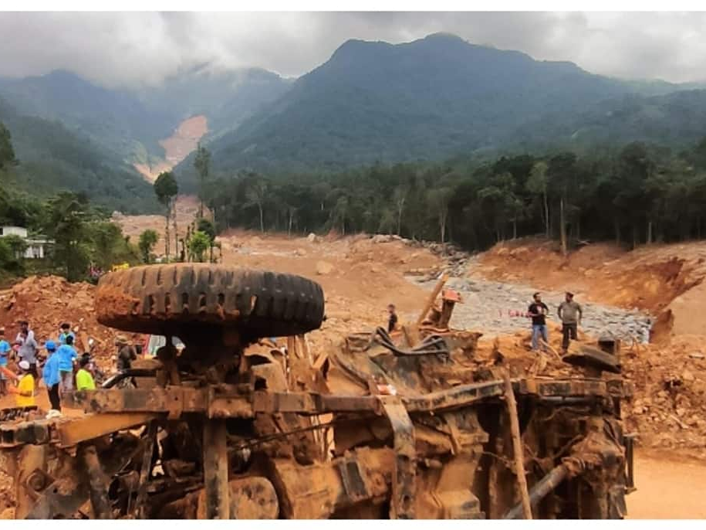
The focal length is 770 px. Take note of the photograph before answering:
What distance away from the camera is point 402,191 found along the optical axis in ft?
216

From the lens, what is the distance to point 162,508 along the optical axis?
395 centimetres

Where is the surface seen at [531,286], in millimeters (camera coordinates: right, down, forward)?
(9215, 1099, 40143)

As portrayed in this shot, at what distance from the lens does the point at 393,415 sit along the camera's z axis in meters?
4.23

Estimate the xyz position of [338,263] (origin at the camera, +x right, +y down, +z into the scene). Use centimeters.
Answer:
(-88, -7, 4573)

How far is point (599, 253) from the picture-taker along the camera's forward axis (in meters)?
42.2

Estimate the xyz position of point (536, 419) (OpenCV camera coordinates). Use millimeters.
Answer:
(1344, 1129, 5683)

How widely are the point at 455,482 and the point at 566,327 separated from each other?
12306 mm

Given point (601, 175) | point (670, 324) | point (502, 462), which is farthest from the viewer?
point (601, 175)

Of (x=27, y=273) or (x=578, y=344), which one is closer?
(x=578, y=344)

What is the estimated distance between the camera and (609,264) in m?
39.8

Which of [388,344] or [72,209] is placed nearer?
[388,344]

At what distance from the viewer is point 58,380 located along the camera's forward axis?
10.9 metres

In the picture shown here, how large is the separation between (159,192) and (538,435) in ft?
176

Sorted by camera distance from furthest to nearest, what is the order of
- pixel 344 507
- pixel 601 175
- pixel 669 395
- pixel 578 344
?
pixel 601 175
pixel 669 395
pixel 578 344
pixel 344 507

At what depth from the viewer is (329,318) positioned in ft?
85.3

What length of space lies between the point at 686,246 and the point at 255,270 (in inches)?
1477

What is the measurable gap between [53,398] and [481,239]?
143 feet

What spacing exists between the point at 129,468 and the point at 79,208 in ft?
123

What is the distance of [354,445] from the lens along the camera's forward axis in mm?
4517

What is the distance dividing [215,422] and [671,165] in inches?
1671

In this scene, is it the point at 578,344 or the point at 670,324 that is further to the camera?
the point at 670,324

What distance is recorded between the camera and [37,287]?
71.1 ft
